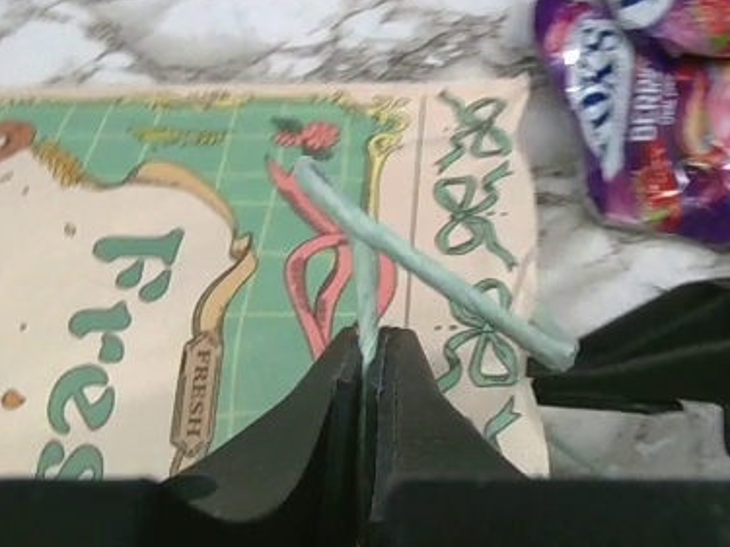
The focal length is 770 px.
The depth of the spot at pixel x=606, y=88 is 381 millimeters.
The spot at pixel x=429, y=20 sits 413 millimeters from the camera.
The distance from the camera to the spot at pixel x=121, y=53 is 394 millimeters.
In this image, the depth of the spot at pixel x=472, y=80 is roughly 397 millimeters.
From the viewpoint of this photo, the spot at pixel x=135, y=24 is 401 millimeters away.
